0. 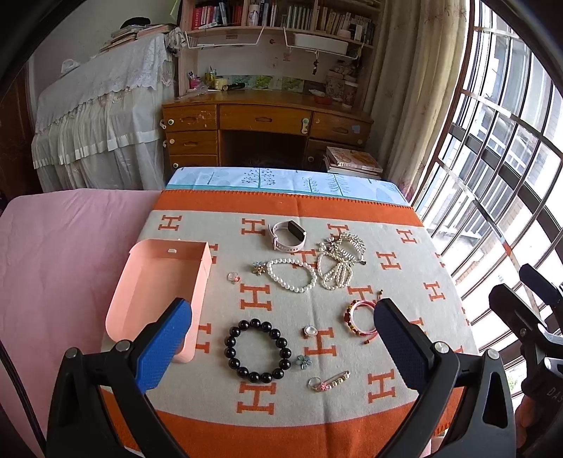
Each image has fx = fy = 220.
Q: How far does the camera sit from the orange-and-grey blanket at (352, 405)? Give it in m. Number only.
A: 0.210
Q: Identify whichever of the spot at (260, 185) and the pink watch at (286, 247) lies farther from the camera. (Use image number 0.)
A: spot at (260, 185)
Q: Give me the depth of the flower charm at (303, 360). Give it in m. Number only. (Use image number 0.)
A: 0.254
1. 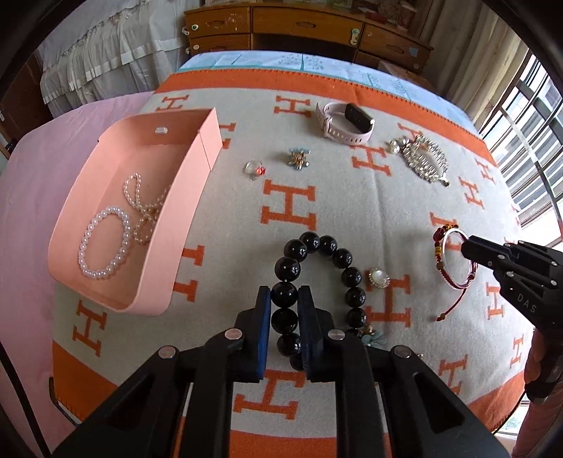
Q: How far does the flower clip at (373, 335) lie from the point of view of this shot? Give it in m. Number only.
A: 0.139
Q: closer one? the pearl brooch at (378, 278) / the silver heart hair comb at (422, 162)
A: pearl brooch
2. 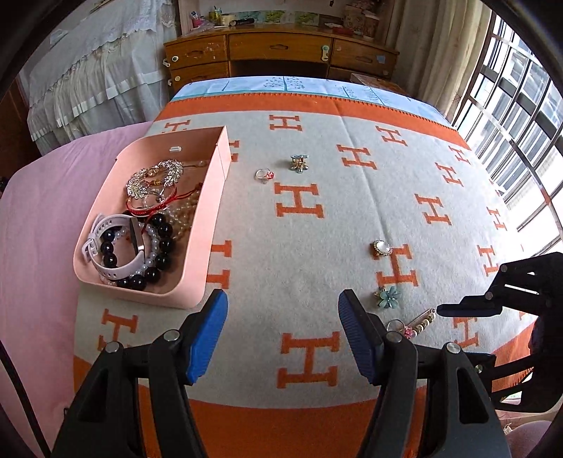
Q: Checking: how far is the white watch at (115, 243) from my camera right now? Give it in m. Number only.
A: 0.180
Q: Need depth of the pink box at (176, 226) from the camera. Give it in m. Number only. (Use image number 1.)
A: 0.144
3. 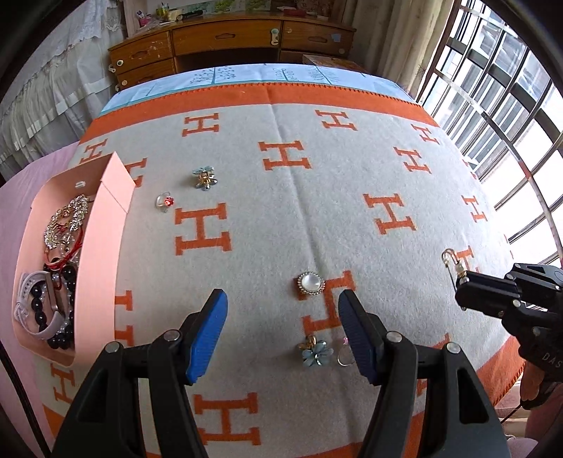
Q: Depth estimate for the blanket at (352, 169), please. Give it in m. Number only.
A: 0.209
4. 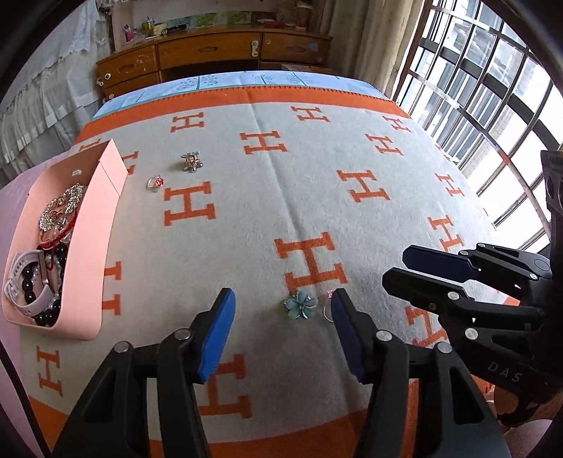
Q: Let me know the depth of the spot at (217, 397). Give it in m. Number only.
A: 0.106
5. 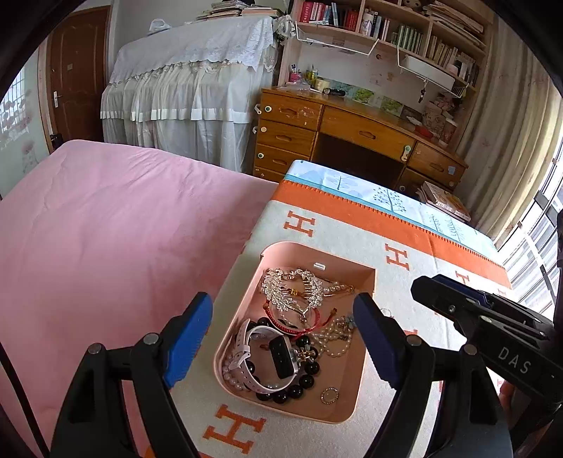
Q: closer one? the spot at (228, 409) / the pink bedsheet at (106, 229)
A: spot at (228, 409)
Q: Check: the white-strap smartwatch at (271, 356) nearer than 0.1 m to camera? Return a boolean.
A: false
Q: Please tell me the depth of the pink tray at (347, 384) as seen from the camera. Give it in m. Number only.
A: 0.169
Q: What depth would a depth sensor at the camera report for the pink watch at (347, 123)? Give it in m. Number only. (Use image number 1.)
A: 0.224
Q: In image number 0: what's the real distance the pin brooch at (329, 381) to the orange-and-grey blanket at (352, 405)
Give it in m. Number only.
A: 0.050
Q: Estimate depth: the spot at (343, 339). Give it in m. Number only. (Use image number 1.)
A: 0.074
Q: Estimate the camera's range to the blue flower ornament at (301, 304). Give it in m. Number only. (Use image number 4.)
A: 0.143
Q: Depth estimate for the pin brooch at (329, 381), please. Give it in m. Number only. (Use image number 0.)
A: 0.236
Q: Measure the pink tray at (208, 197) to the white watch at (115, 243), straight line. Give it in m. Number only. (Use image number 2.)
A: 0.120
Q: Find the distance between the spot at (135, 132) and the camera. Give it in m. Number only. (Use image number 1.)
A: 0.171
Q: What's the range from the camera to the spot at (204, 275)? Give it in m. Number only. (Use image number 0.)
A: 0.307
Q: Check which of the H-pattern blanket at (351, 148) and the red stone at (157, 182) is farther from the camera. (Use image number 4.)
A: H-pattern blanket
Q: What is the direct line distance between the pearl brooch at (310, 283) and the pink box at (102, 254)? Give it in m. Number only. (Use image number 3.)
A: 0.161
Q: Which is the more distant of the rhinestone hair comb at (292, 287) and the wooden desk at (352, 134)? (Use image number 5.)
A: wooden desk
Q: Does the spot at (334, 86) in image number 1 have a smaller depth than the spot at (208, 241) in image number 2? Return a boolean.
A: false
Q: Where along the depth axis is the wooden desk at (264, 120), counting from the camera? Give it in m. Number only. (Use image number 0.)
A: 1.012
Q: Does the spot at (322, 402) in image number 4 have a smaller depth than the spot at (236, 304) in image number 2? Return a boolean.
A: true
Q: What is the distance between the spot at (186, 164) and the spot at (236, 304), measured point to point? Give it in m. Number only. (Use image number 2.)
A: 0.176
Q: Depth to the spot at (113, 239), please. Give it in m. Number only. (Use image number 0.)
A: 0.507
